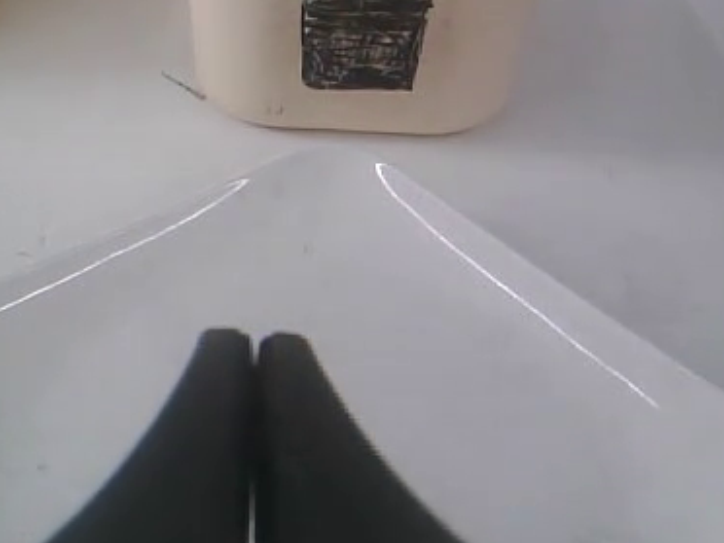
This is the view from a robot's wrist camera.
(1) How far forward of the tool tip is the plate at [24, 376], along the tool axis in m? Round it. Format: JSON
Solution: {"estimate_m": 0.19}
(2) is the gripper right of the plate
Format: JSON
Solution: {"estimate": true}
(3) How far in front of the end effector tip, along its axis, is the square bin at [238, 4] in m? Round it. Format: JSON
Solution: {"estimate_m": 0.31}
